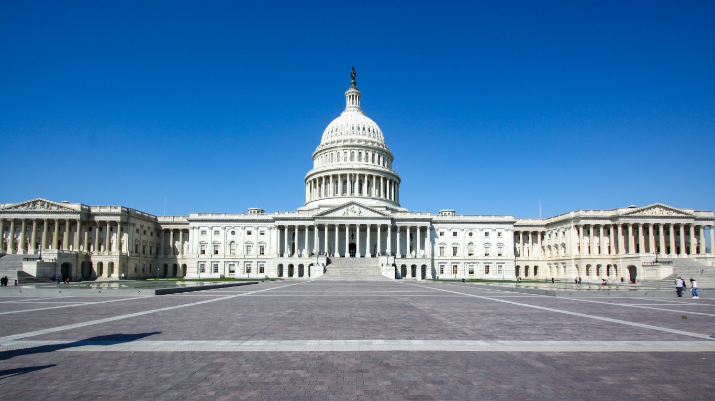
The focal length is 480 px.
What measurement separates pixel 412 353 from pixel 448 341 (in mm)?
2226

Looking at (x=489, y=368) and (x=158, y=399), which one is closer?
(x=158, y=399)

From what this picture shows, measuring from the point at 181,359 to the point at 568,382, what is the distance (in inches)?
330

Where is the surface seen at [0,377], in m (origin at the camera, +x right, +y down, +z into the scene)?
(-7.08, 3.51, 9.55)

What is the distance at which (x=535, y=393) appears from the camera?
27.8ft

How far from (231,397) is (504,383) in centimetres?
504

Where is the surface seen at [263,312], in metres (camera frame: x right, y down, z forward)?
(-4.25, 5.09, 21.78)

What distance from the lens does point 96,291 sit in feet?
109

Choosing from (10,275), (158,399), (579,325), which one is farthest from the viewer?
(10,275)

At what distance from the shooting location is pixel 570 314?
2192cm

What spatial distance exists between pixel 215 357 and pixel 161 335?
427 cm

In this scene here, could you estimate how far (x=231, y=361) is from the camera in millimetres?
11008

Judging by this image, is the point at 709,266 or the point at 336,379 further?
the point at 709,266

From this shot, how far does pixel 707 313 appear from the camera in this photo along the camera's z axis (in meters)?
23.3

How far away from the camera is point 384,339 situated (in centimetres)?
1409

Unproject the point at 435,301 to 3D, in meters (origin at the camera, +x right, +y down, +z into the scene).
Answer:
(4.68, 6.11, 28.97)

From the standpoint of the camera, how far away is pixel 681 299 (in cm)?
3544

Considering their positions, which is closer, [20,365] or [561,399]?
[561,399]

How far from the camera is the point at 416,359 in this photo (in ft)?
37.2

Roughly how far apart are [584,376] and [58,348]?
12.8 m

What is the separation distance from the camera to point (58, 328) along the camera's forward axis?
16375 mm

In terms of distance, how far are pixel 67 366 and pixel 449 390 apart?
8.23 metres

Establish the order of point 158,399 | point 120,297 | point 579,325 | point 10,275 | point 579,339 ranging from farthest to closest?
point 10,275
point 120,297
point 579,325
point 579,339
point 158,399
